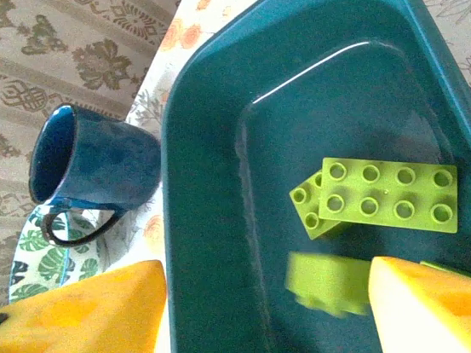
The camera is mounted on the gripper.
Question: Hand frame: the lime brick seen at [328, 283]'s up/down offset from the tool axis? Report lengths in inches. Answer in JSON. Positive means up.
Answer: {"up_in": -2.0}

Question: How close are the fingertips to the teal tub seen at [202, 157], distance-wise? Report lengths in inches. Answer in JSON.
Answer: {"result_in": 5.6}

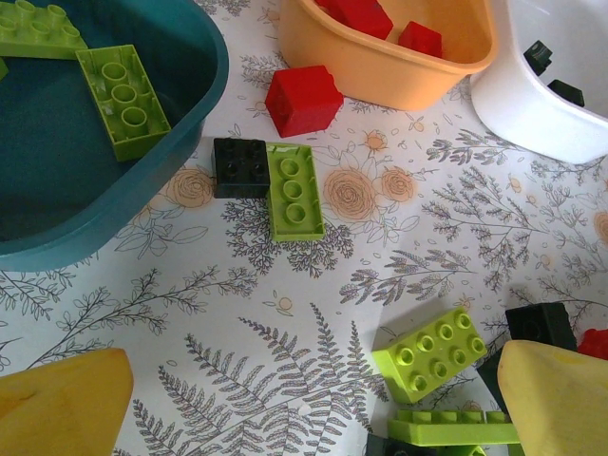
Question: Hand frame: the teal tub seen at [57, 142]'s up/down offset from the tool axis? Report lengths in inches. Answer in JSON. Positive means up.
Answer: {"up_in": 1.0}

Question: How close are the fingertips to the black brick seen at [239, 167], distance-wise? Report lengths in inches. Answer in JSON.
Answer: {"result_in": 5.9}

